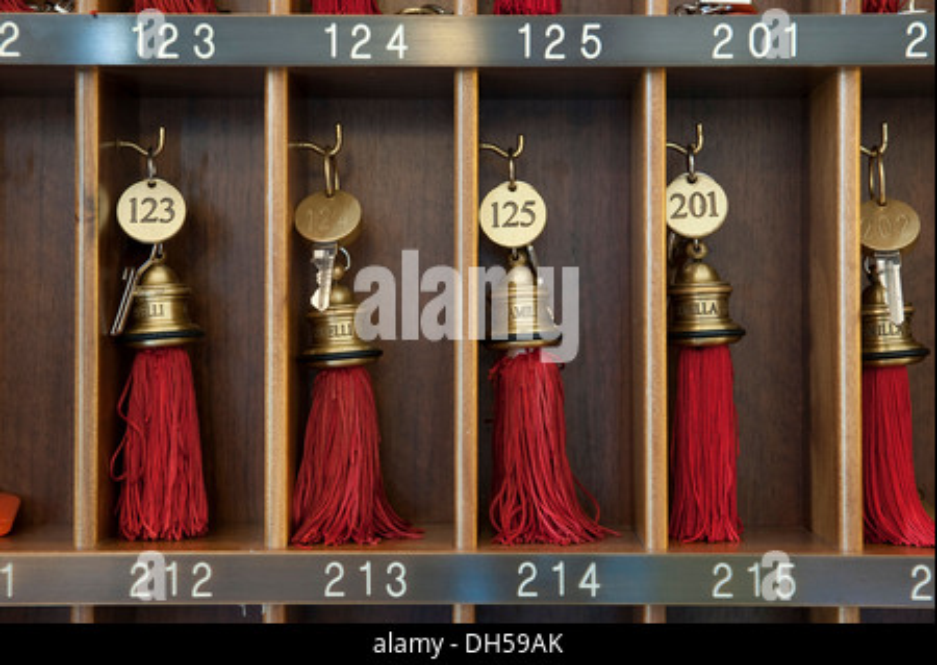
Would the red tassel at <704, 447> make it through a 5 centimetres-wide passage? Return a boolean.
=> True
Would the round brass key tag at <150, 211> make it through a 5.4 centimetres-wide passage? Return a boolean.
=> True
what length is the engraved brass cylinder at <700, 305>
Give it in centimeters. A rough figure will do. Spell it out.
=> Five centimetres
